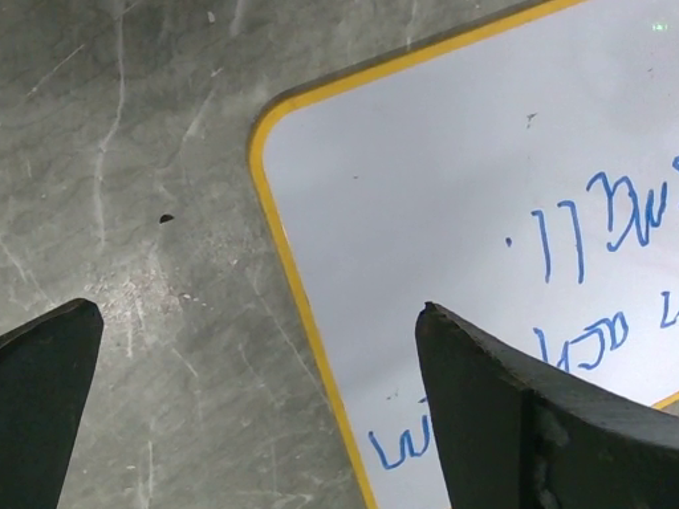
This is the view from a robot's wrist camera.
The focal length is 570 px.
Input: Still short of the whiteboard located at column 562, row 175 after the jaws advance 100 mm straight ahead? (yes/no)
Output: yes
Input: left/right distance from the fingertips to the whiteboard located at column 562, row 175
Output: 152 mm to the right
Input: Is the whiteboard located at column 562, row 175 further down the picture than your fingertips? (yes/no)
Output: no
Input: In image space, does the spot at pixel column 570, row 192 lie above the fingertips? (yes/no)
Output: yes
